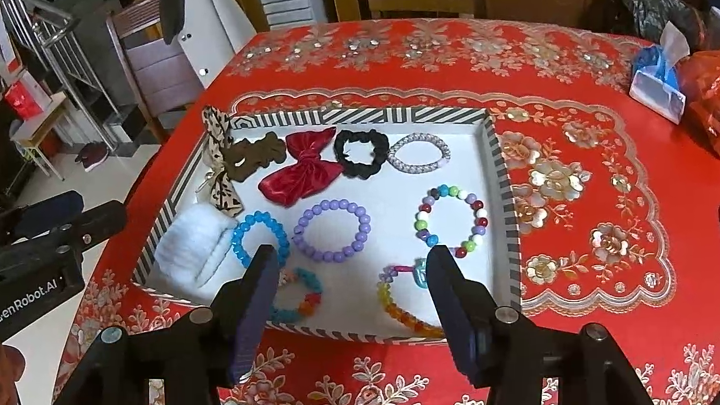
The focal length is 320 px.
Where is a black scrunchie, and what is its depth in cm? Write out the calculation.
Position in the image: (375, 138)
Edges: (335, 155), (388, 154)
Span in pixels = sqrt((388 - 335)**2 + (155 - 154)**2) = 53 px
True span ~ 5.5 cm
Depth = focal length * true span / span in pixels = 320 * 5.5 / 53 = 33.2 cm
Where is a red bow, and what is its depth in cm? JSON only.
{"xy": [299, 180], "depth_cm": 30.4}
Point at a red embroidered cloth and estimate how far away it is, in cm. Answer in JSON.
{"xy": [618, 199], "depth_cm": 24.5}
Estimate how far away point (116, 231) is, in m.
0.142
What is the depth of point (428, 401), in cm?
17.8
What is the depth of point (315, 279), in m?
0.256
